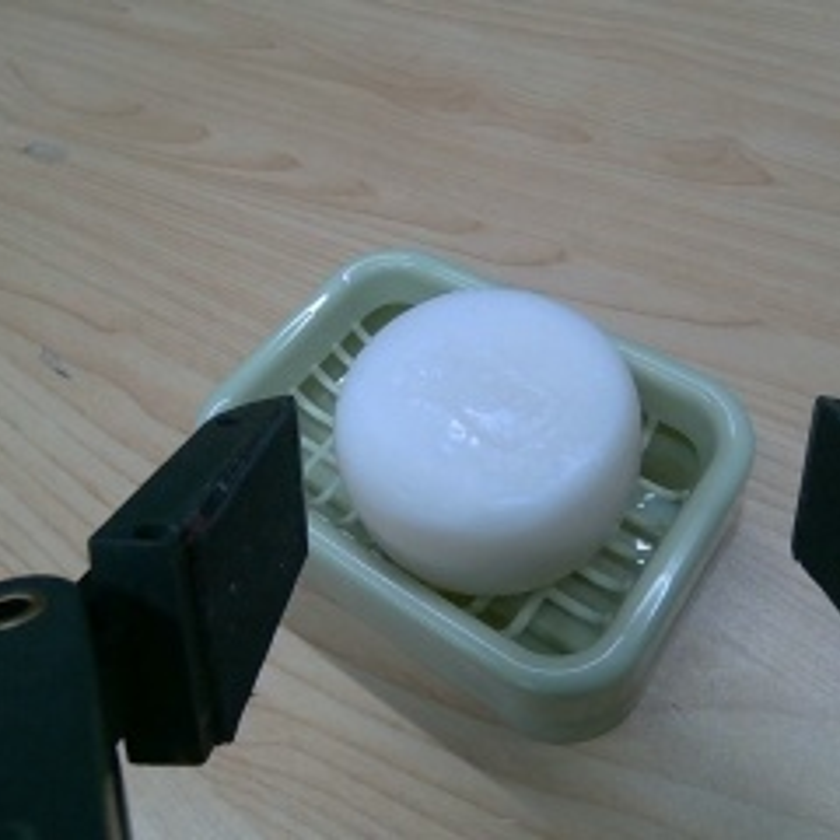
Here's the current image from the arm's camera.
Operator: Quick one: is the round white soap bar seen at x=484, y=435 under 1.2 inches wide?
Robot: no
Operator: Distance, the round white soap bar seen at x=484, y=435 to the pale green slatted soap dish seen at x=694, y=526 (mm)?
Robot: 47
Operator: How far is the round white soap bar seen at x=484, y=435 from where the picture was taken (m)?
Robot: 0.151
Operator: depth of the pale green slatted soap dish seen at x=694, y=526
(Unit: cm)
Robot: 15.6
